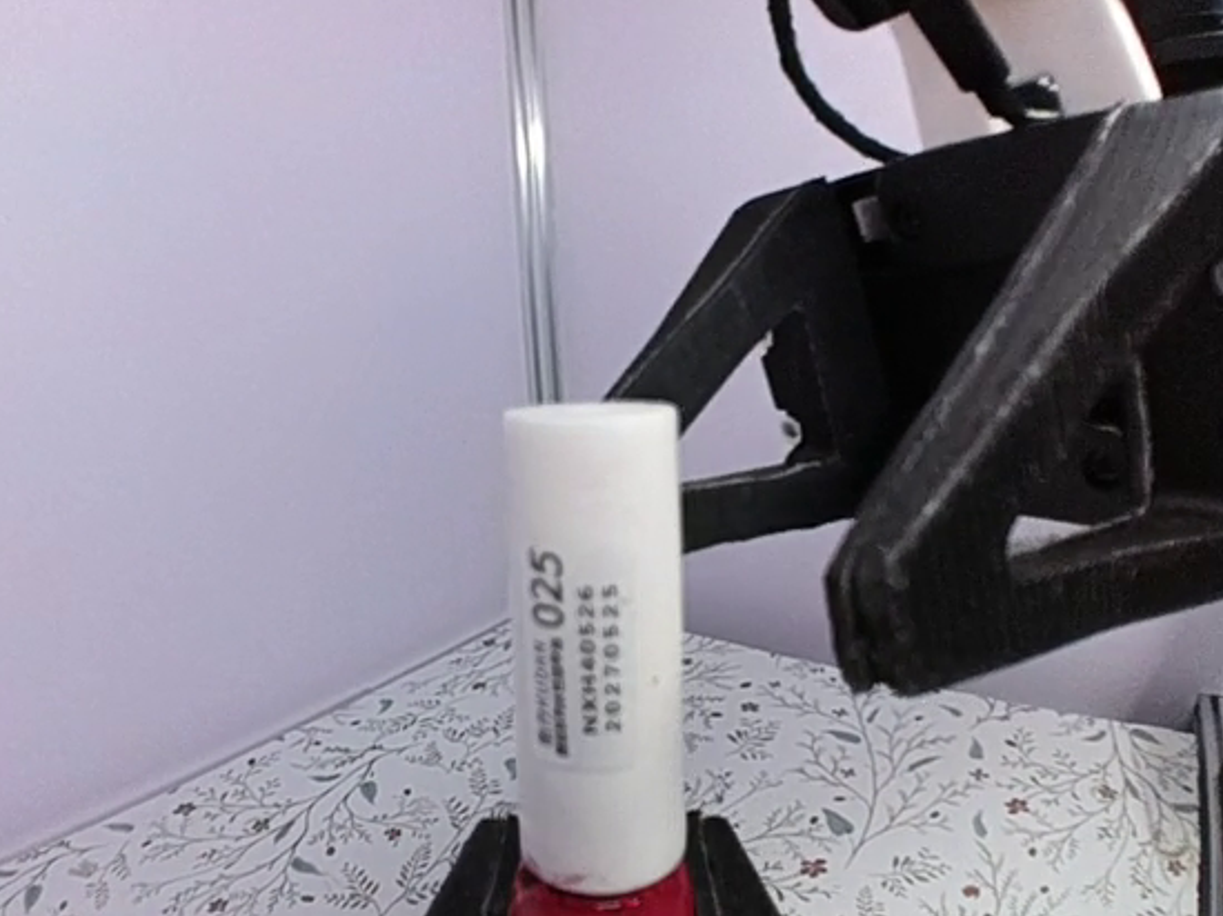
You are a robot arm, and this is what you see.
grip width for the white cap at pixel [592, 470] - 0.013 meters
